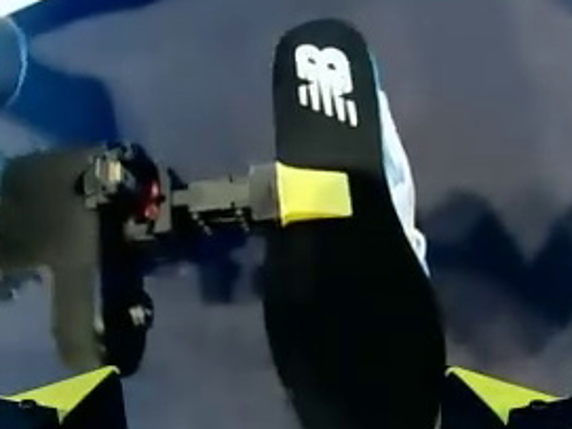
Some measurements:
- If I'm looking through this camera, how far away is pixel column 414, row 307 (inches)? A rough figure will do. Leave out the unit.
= 8
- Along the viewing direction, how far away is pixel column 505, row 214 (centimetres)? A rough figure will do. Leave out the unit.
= 41
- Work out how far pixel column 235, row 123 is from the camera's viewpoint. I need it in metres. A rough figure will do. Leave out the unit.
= 0.47
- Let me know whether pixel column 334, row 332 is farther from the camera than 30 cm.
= nope
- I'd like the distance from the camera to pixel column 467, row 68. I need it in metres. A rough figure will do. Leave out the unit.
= 0.42
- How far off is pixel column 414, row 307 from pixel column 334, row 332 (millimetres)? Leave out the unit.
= 41
